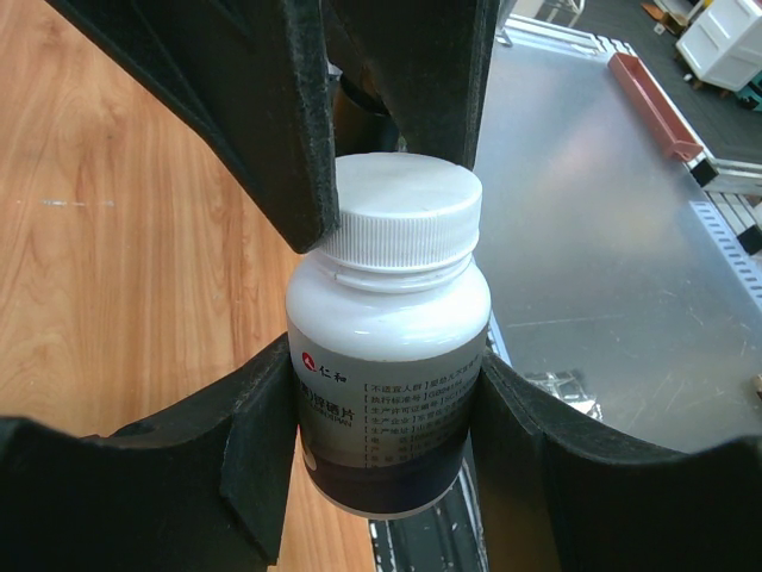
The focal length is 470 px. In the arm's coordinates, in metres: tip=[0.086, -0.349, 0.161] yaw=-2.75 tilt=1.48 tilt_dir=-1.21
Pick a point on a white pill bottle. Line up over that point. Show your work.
White pill bottle: at (387, 303)
Going straight down, the gripper lands at: (386, 348)
Error right in the image: about -0.013 m
Error up in the image: about -0.018 m (as if seen from straight overhead; perspective puts the point's pixel above the landing spot)
Image right, in the arm's axes = (cos(yaw), sin(yaw)) = (cos(-2.75), sin(-2.75)) = (-0.924, -0.382)
Image up, in the arm's axes = (-sin(yaw), cos(yaw)) = (0.382, -0.924)
Move = error right * image right + error up * image up = -0.013 * (-0.924, -0.382) + (-0.018) * (0.382, -0.924) = (0.005, 0.022) m
Target = tip + move = (0.086, -0.349) + (0.005, 0.022) = (0.091, -0.327) m
Length of the move = sqrt(0.005^2 + 0.022^2) = 0.023 m
Lined up before the move (within 0.02 m)? 0.023 >= 0.02, so no
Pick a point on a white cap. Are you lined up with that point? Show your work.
White cap: at (408, 207)
Going straight down, the gripper lands at: (386, 348)
Error right in the image: about -0.014 m (as if seen from straight overhead; perspective puts the point's pixel right of the landing spot)
Error up in the image: about -0.008 m (as if seen from straight overhead; perspective puts the point's pixel above the landing spot)
Image right, in the arm's axes = (cos(yaw), sin(yaw)) = (cos(-2.75), sin(-2.75)) = (-0.924, -0.382)
Image up, in the arm's axes = (-sin(yaw), cos(yaw)) = (0.382, -0.924)
Move = error right * image right + error up * image up = -0.014 * (-0.924, -0.382) + (-0.008) * (0.382, -0.924) = (0.010, 0.013) m
Target = tip + move = (0.086, -0.349) + (0.010, 0.013) = (0.096, -0.336) m
Length of the move = sqrt(0.010^2 + 0.013^2) = 0.016 m
Lined up (within 0.02 m)? 0.016 < 0.02, so yes
